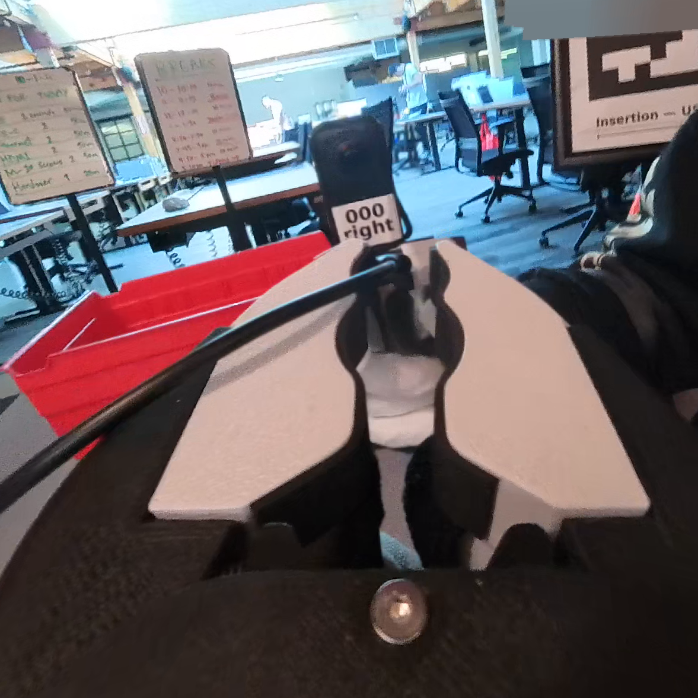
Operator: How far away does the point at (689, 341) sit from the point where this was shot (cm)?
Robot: Somewhere near 34.1 cm.
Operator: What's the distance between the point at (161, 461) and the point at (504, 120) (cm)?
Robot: Estimated: 401.2 cm.
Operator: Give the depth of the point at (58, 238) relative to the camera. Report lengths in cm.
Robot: Approximately 438.9 cm.
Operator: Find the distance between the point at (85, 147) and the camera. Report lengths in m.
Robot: Around 1.341 m.
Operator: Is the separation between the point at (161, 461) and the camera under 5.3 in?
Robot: Yes
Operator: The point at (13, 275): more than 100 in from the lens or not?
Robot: Yes
